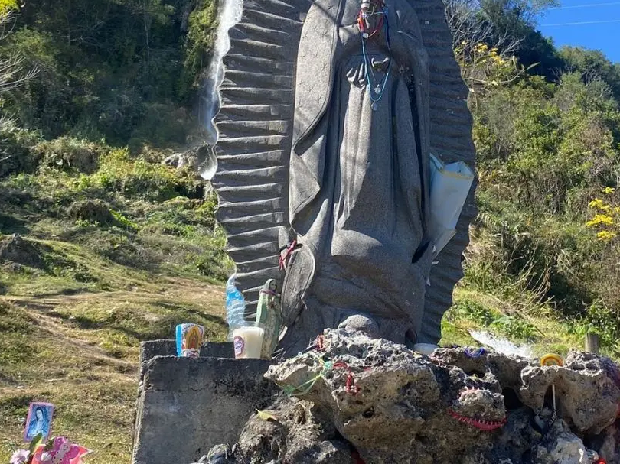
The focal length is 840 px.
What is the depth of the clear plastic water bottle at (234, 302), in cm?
388.5
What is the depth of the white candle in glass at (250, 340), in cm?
346.3
